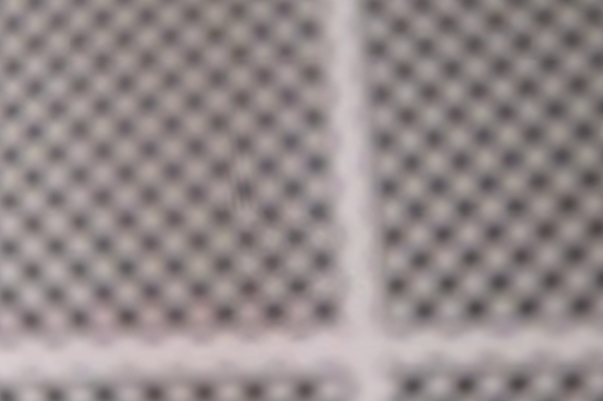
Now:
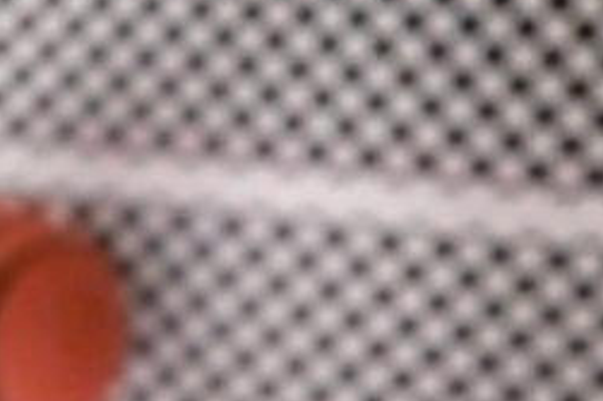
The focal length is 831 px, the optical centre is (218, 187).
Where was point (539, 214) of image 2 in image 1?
[132, 354]
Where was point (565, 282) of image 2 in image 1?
out of view
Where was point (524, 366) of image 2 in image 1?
out of view
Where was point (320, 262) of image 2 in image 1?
out of view
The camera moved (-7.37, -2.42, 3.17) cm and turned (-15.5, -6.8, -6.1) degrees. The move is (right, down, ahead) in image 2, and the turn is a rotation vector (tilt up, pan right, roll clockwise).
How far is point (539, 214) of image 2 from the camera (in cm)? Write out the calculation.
Same point in image 1: (132, 354)
Lens distortion: small
Without the rotation = (132, 354) rotated by (15.5, 6.8, 6.1) degrees = (227, 122)
Disparity in x = 227 - 539 = -312 px
Pixels from centre = 227 - 218 = 9 px
Depth = (focal length · move right - pixels from centre · move ahead) / disparity = (831 · (-7.37) - 9 · 3.17) / (-312) = (-6124.47 - 28.53) / (-312) = -6153 / (-312) = 19.7 cm
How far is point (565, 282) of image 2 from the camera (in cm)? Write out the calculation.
Same point in image 1: out of view, so can't triangulate
Estimated depth ≈ 19.8 cm
